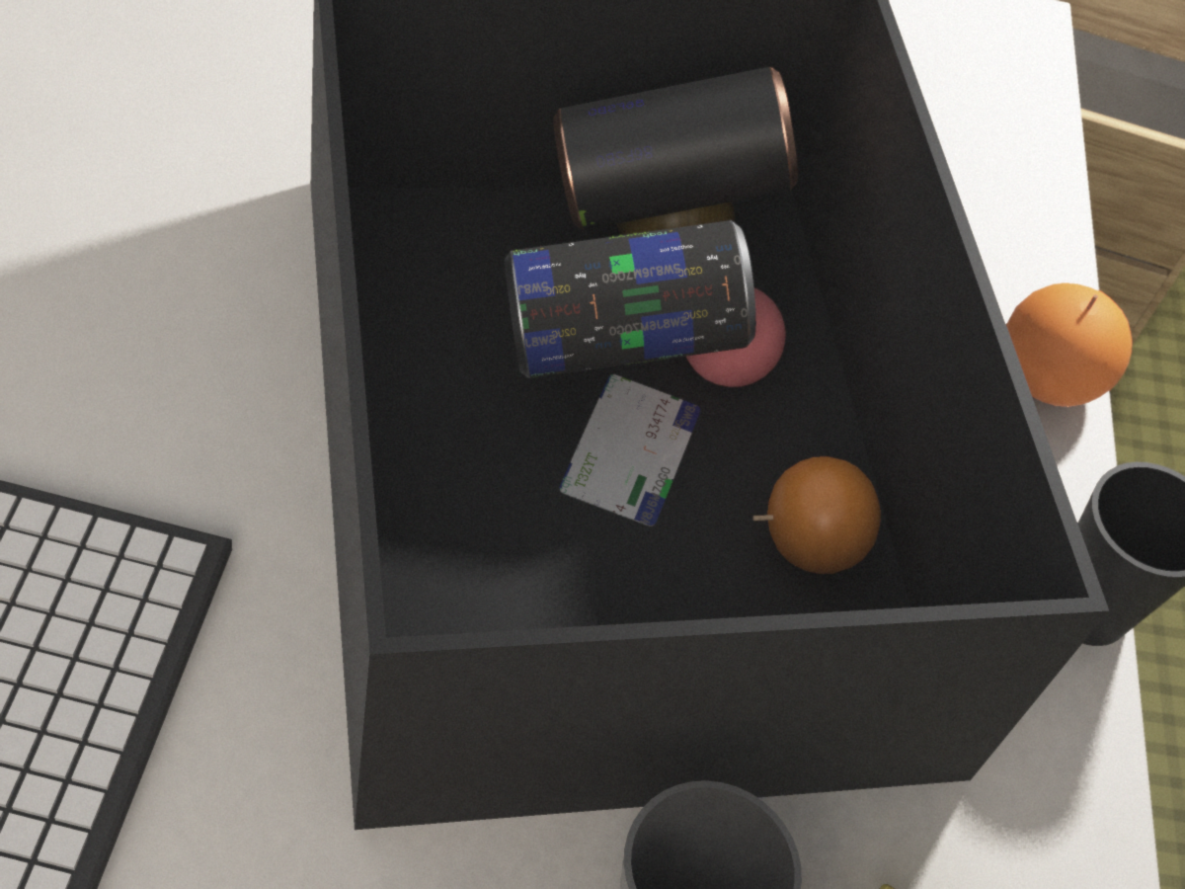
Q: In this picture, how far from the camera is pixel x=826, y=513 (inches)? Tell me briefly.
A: Estimated at 32.4 in.
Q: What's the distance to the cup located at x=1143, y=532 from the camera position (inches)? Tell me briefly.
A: 33.9 in from the camera.
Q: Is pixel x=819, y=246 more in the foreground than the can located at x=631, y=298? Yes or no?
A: no
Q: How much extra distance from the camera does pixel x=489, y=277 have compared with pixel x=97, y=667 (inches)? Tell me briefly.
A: Just about 7.4 in.
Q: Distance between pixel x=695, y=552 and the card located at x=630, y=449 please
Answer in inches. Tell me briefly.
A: Just about 2.7 in.
